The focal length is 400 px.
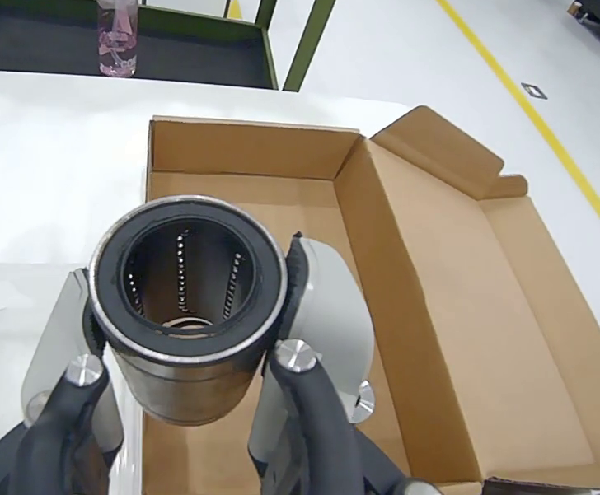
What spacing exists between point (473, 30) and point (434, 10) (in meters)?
0.251

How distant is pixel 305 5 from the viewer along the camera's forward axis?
213.8cm

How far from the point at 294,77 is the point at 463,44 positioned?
2090mm

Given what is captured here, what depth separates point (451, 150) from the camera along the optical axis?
0.473 meters

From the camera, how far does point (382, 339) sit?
36.7 cm

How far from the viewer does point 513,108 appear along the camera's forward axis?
2.091m

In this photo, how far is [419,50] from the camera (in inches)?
84.66

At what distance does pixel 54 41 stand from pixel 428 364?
3.004ft

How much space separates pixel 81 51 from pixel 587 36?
3.646 m

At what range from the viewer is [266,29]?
92.6 cm

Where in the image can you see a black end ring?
(191, 344)

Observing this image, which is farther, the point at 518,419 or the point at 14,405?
the point at 518,419

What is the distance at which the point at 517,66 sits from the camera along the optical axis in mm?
2420

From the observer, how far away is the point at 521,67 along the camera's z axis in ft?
7.955

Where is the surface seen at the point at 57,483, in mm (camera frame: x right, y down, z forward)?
(-40, 40, 56)

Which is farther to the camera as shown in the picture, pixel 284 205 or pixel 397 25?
pixel 397 25

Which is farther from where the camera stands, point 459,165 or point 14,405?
point 459,165

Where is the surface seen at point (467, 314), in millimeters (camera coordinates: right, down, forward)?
(137, 56, 360)
